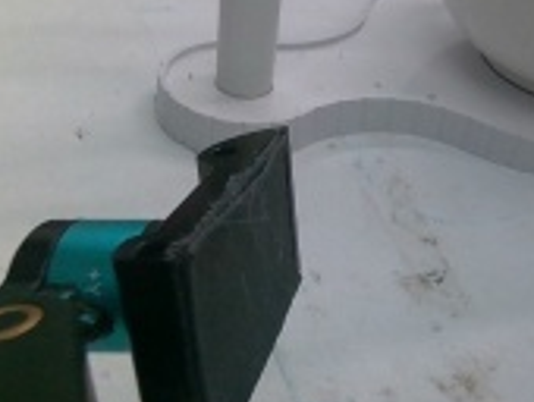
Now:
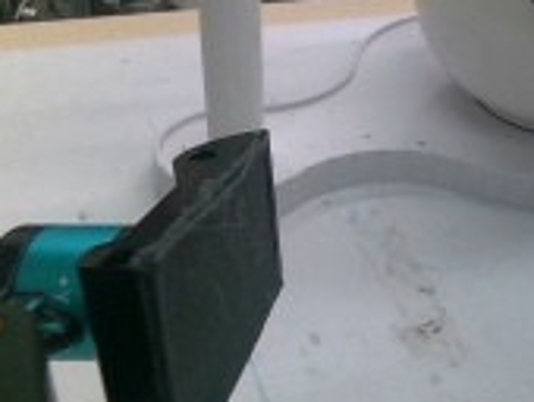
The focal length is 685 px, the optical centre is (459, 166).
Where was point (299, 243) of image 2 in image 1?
[303, 183]
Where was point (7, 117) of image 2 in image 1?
[3, 28]
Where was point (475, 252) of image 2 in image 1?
[479, 209]
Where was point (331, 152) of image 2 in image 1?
[340, 95]
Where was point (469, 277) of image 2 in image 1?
[472, 233]
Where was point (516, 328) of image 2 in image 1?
[518, 285]
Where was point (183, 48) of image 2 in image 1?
out of view
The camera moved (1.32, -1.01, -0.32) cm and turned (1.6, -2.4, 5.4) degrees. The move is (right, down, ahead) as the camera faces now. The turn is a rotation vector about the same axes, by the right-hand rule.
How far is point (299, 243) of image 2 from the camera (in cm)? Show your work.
In image 1: (303, 183)
Lens distortion: small
Without the rotation = (303, 183) rotated by (-1.6, 2.4, -5.4) degrees = (336, 215)
Disparity in x = 336 - 299 = 37 px
Pixels from centre = 336 - 459 = -123 px
Depth = (focal length × move right - pixels from centre × move ahead) / disparity = (685 × 1.32 - (-123) × (-0.32)) / 37 = (904.2 - 39.36) / 37 = 864.84 / 37 = 23.4 cm
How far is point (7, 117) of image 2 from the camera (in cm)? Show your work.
In image 1: (3, 28)
Lens distortion: small
Without the rotation = (3, 28) rotated by (-1.6, 2.4, -5.4) degrees = (35, 92)
Disparity in x = 35 - 7 = 28 px
Pixels from centre = 35 - 459 = -424 px
Depth = (focal length × move right - pixels from centre × move ahead) / disparity = (685 × 1.32 - (-424) × (-0.32)) / 28 = (904.2 - 135.68) / 28 = 768.52 / 28 = 27.4 cm
